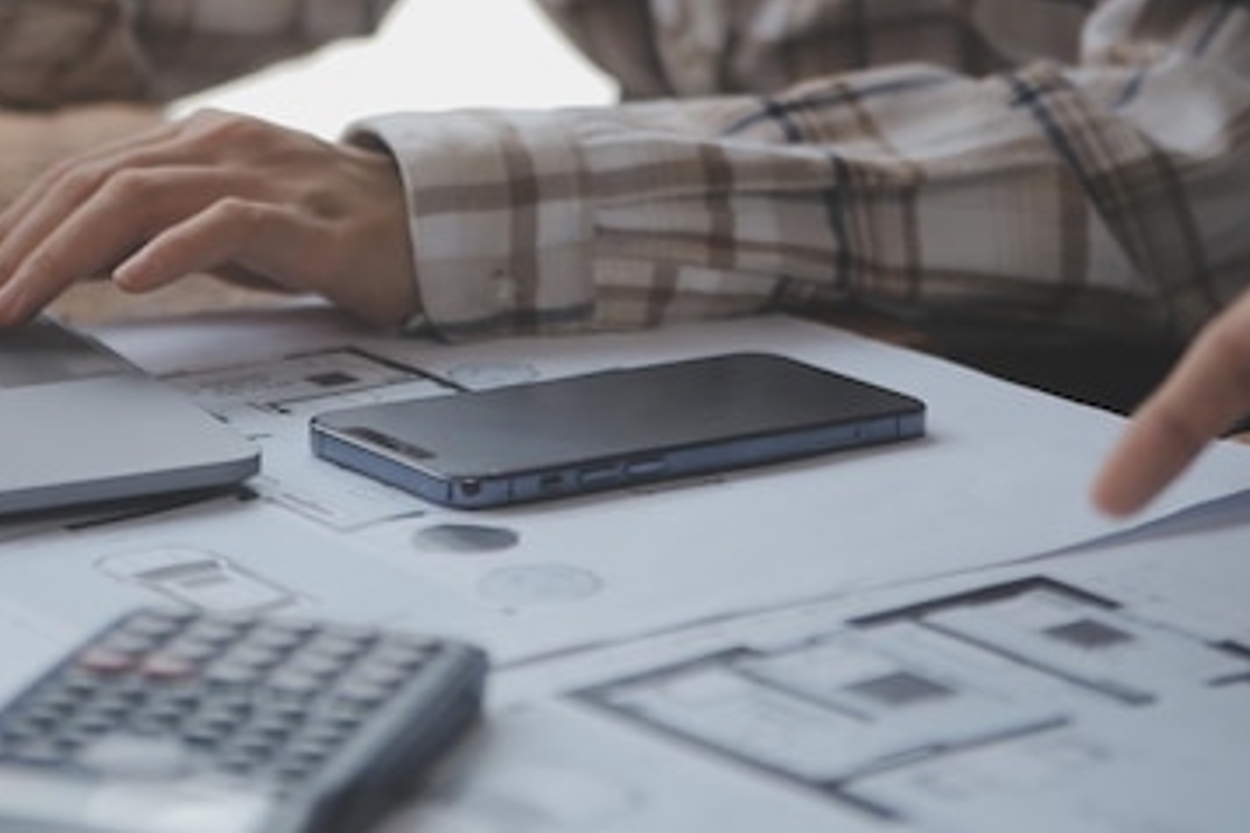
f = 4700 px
### depth of the black smartphone seen at x=614, y=428
In meters, please. A rough figure will do.
1.03m

### How big is the black smartphone seen at x=614, y=428 along its longest side? In meters, please. A rough figure will do.
0.13m

